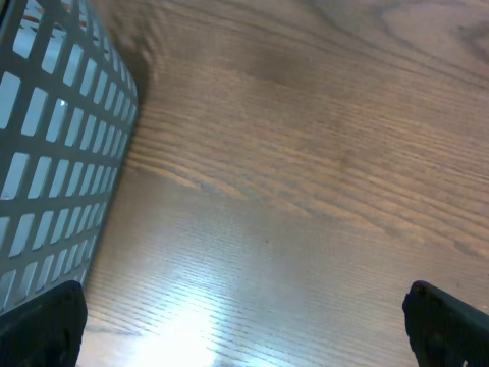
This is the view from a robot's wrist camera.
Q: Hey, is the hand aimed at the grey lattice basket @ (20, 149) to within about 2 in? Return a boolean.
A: false
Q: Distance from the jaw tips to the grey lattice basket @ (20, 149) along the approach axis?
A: 3.9 in
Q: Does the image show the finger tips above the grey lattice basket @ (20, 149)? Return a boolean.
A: false
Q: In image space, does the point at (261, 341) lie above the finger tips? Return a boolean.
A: false
